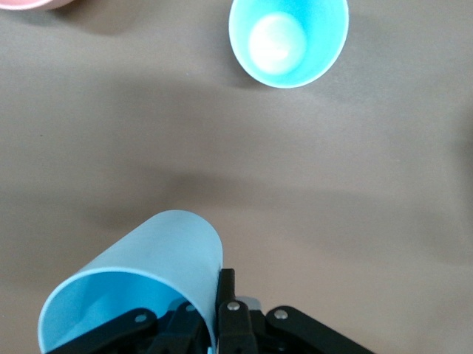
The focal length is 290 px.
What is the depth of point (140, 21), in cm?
26.0
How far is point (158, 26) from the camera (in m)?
0.260
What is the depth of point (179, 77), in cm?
27.3
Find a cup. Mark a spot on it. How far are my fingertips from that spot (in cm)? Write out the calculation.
Where the fingertips would meet: at (219, 282), depth ≈ 16.4 cm
Cup: at (286, 42), depth ≈ 25.7 cm
Forward = object depth - fingertip depth = 25.7 - 16.4 = 9.3 cm
Right of the fingertips ≈ 5.4 cm
Down from the fingertips ≈ -18.3 cm
Total distance = √(forward² + right² + down²) = √(9.3² + 5.4² + (-18.3)²) = 21.2 cm
